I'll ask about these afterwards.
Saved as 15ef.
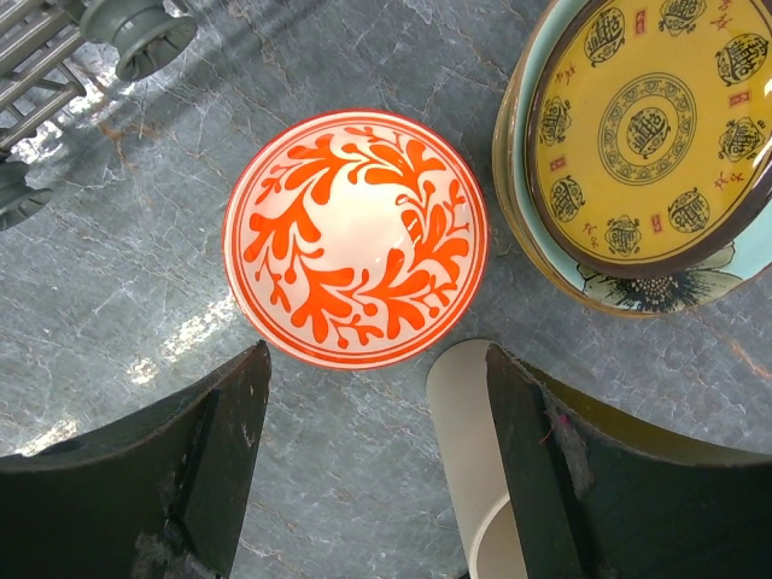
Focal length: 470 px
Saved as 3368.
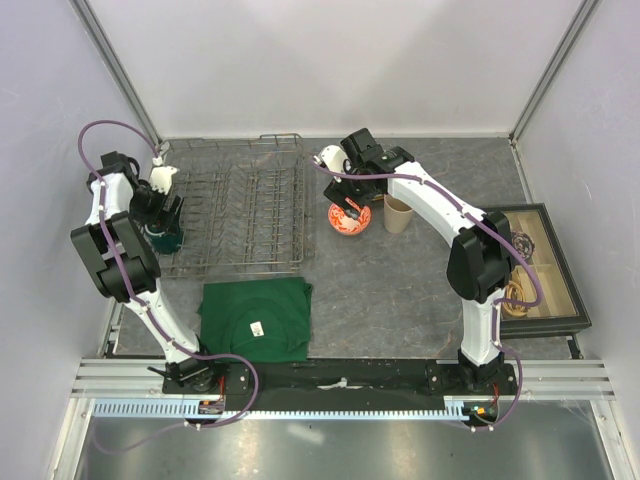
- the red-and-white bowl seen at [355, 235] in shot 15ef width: 11.3 cm.
